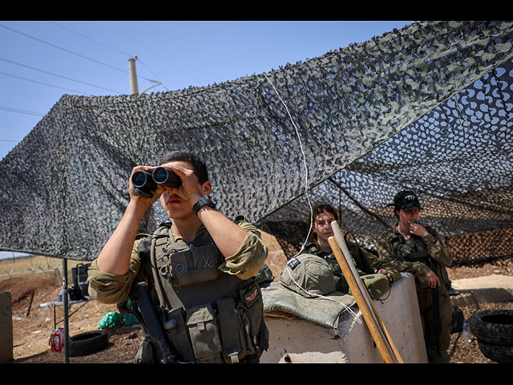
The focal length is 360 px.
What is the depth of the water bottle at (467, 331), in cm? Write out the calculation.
Edge pixels: (464, 321), (471, 342)
Actual size ~ 27.2 cm
Size in the image = sqrt((471 - 464)**2 + (342 - 321)**2) = 22 px
Depth = focal length * actual size / size in the image = 360 * 27.2 / 22 = 445.1 cm
